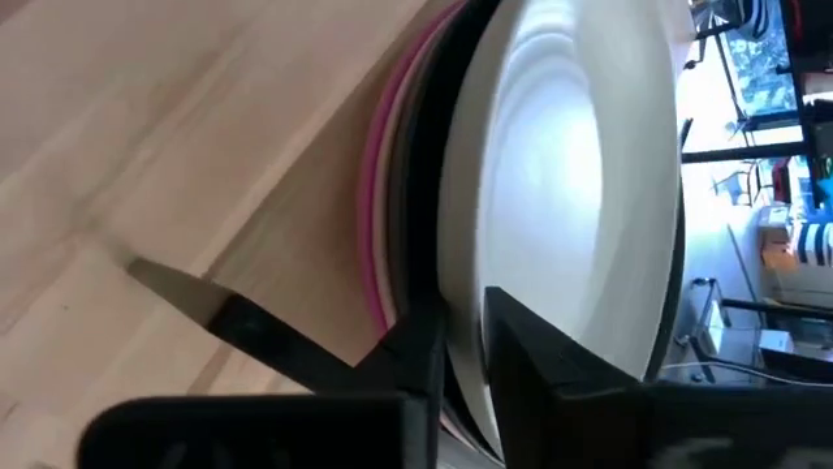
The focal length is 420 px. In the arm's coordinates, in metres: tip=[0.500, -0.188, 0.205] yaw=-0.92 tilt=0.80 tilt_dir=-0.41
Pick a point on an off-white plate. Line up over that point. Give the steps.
Off-white plate: pixel (560, 188)
Where the gripper would land: (346, 286)
Gap right in the image ≈ 0.077 m
Gap up in the image ≈ 0.038 m
Image right, in the arm's axes = (cos(yaw), sin(yaw)) = (cos(-0.92), sin(-0.92)) = (0.606, -0.796)
Image up, in the arm's axes = (-sin(yaw), cos(yaw)) = (0.796, 0.606)
Move = gap right × image right + gap up × image up = 0.077 × (0.606, -0.796) + 0.038 × (0.796, 0.606) = (0.077, -0.038) m
Target = tip + move = (0.500, -0.188) + (0.077, -0.038) = (0.577, -0.226) m
Distance to move = √(0.077² + (-0.038)²) = 0.086 m
Lined up before the move (within 0.02 m)? 0.086 ≥ 0.02, so no
